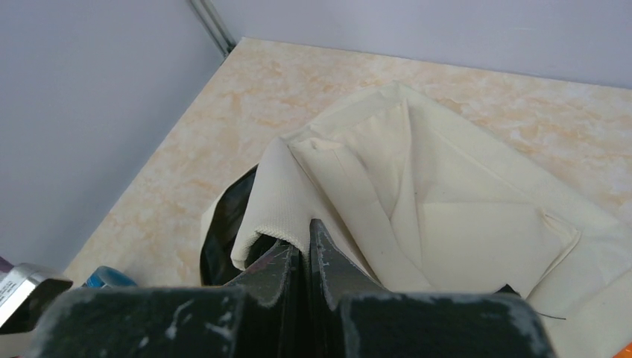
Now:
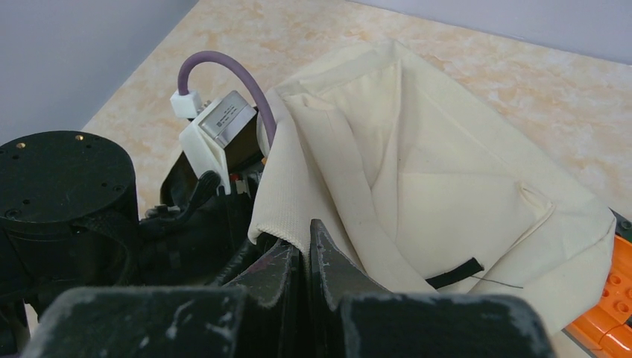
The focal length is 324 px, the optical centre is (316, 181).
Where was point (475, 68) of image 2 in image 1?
[493, 107]
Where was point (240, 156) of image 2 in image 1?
hidden
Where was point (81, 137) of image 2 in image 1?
moved
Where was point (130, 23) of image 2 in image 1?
[162, 91]
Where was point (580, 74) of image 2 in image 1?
[603, 106]
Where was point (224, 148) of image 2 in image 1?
hidden
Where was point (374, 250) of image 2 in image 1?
hidden
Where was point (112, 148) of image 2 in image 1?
moved
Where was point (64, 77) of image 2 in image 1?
[106, 147]
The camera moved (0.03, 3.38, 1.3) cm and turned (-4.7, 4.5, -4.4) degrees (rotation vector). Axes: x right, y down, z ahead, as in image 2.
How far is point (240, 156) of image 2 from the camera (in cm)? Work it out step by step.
Same point in image 1: hidden, so can't triangulate
Depth by eye ≈ 24.5 cm
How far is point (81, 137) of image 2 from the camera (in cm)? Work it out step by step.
Same point in image 1: it moved, so can't triangulate
Depth by eye ≈ 15.3 cm
